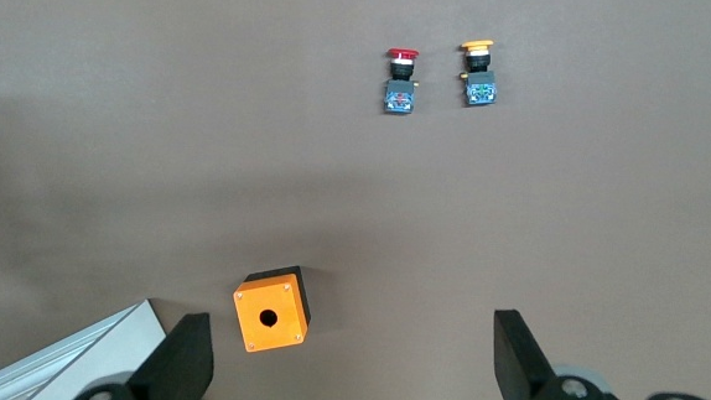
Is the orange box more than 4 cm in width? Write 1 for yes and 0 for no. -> 1
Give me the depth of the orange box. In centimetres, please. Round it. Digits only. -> 57
